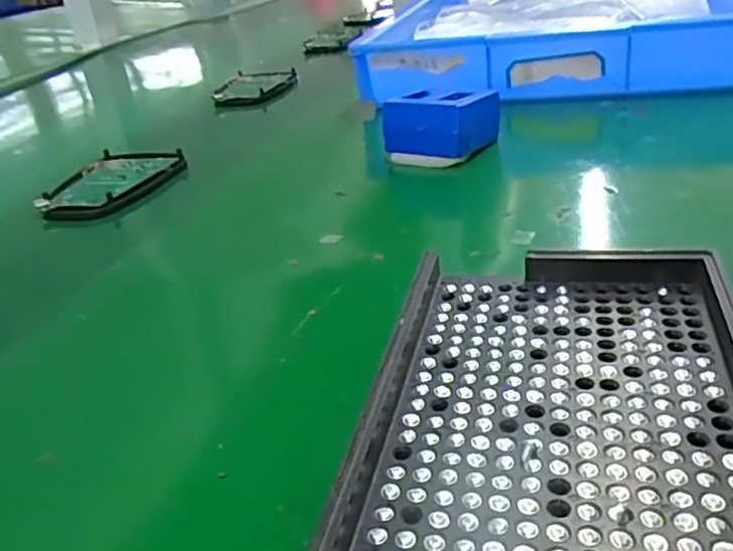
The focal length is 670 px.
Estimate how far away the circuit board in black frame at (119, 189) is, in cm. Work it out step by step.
Edge pixels: (62, 221), (177, 148)
True span ≈ 8.4 cm
Span in the image = √((177 − 62)² + (221 − 148)²) = 136 px
Distance from the camera = focal length × true span ÷ span in the image = 670 × 8.4 ÷ 136 = 41.4 cm
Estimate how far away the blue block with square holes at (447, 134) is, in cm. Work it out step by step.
Edge pixels: (382, 128), (499, 128)
True span ≈ 6.8 cm
Span in the image = 499 − 382 = 117 px
Distance from the camera = focal length × true span ÷ span in the image = 670 × 6.8 ÷ 117 = 38.9 cm
